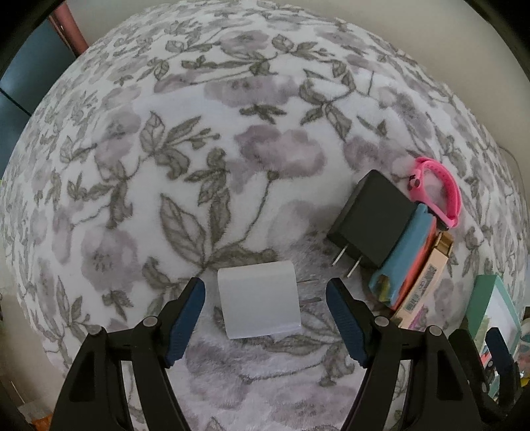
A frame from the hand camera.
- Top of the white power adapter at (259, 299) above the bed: 22 millimetres
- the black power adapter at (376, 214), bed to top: 30 millimetres
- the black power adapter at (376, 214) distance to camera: 111 millimetres
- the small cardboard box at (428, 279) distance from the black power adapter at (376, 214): 64 millimetres
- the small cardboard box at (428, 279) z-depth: 104 millimetres
